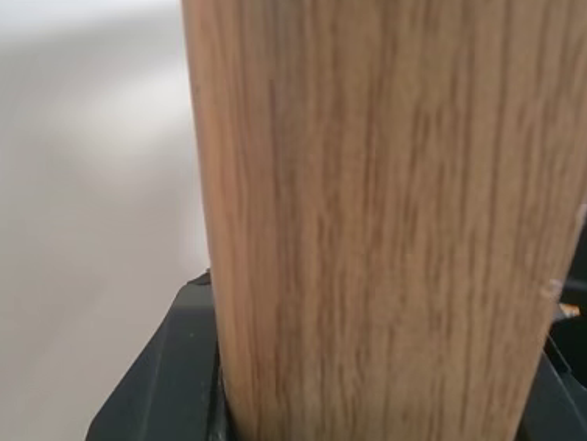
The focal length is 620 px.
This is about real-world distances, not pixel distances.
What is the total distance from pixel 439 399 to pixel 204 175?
3.1cm

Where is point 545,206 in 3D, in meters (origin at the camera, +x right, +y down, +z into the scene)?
(0.022, -0.001, 0.055)

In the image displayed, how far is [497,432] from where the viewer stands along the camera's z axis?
6.1 centimetres

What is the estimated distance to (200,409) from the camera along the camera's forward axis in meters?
0.062

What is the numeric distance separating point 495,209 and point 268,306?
0.071 feet

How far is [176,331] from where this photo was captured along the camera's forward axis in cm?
7.3

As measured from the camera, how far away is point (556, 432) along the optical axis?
0.063 metres

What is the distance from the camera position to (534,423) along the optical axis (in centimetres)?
6.3

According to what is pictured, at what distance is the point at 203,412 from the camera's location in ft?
0.203

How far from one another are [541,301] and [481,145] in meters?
0.016

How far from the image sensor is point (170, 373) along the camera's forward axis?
0.219 feet

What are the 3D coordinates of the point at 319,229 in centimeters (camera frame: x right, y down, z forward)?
(0.2, 0.1, 5.3)

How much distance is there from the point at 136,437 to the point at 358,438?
0.072 feet

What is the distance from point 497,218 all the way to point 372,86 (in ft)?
0.053

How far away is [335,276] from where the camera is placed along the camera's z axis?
5.4 centimetres

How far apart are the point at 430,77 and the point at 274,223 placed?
0.018 metres

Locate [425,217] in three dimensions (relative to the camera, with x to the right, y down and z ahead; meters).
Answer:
(0.011, 0.000, 0.053)

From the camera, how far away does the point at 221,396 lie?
2.59 inches
